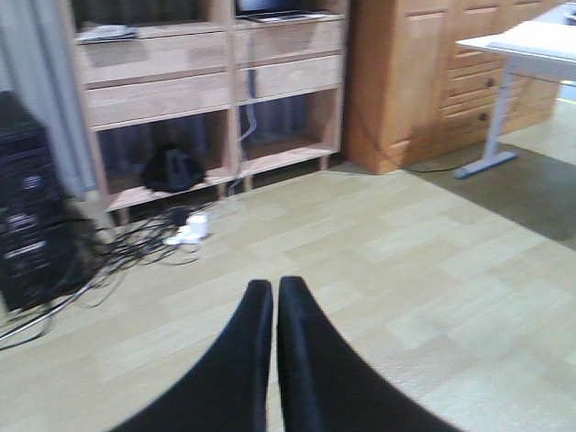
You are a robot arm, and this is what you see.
Is the camera more than 13 feet away from the surface at column 111, row 123?
no
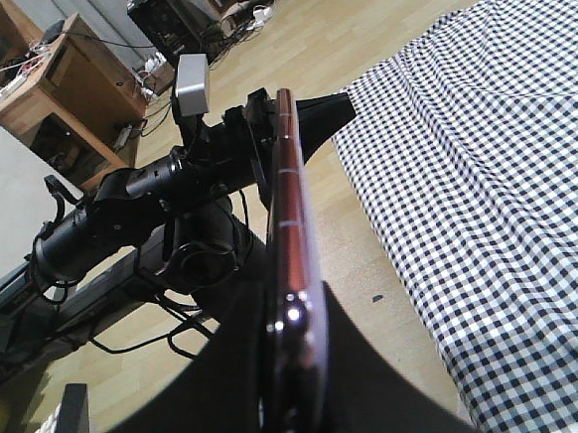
Is the camera more than 3 feet away from the surface at column 416, row 48?
yes
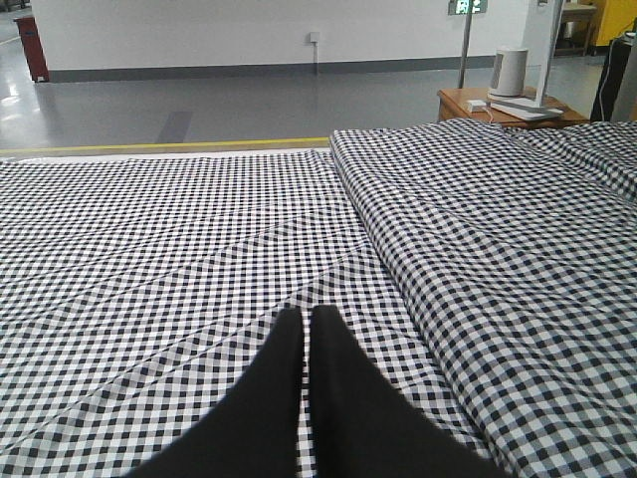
Is the camera more than 7.6 feet away from the surface at column 169, row 187?
no
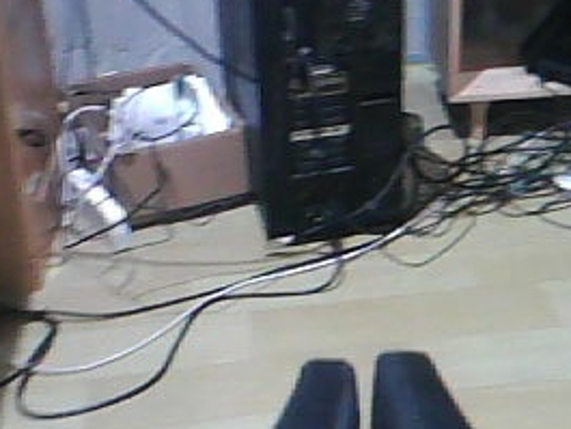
Is the camera more than 14 feet away from the surface at column 500, row 130?
no
